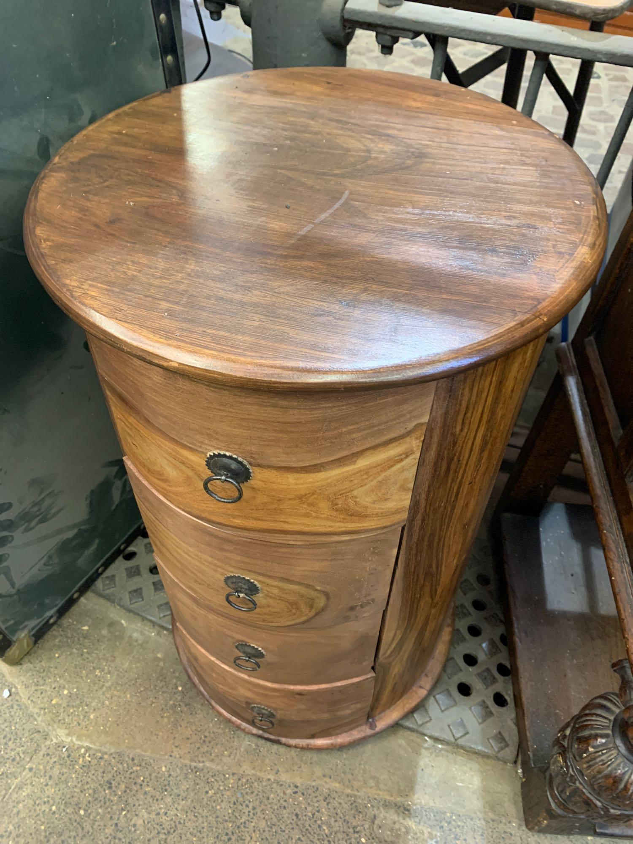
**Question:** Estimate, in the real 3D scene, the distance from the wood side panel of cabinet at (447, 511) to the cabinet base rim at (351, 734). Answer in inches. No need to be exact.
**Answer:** 19

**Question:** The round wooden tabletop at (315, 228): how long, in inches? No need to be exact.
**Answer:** 21

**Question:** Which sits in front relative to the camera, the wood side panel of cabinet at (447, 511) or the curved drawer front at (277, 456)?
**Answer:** curved drawer front

